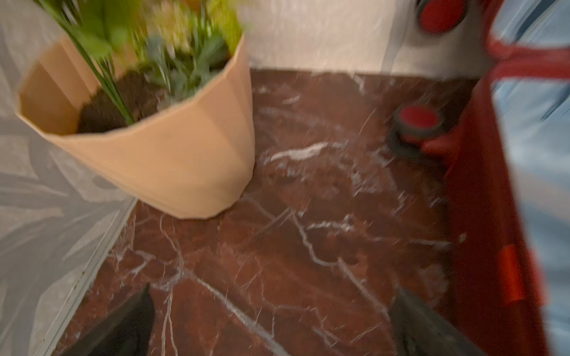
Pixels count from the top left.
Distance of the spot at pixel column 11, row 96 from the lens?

23.4 cm

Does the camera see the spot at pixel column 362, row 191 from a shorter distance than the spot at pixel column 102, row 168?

Nope

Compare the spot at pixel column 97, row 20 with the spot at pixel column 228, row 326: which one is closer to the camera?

The spot at pixel column 97, row 20

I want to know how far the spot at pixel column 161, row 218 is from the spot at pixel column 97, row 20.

23.0 cm

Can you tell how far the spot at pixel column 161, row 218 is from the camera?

32.0 cm

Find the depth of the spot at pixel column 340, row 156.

35.1 cm

